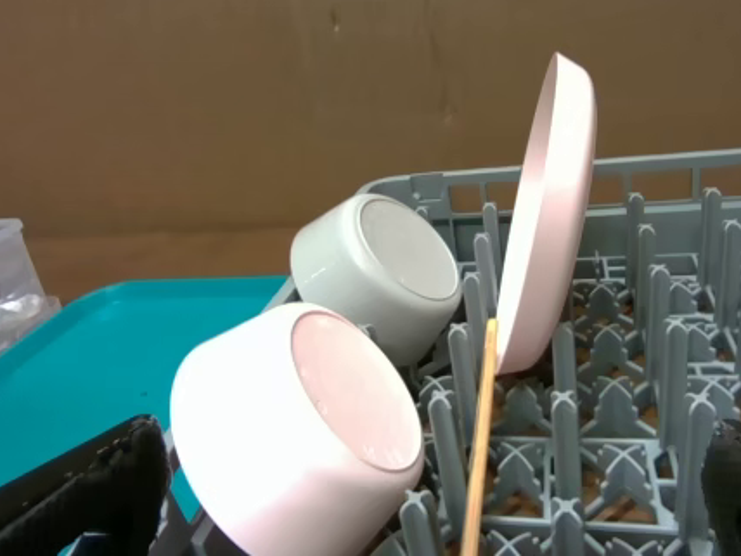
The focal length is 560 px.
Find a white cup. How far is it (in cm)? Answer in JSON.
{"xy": [296, 432], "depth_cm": 20.5}
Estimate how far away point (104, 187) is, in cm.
76.6
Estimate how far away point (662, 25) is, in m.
0.52
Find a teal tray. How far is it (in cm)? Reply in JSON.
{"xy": [82, 376], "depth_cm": 46.8}
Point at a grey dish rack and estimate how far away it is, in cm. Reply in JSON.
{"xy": [717, 298], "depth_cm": 36.9}
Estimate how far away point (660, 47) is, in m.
0.53
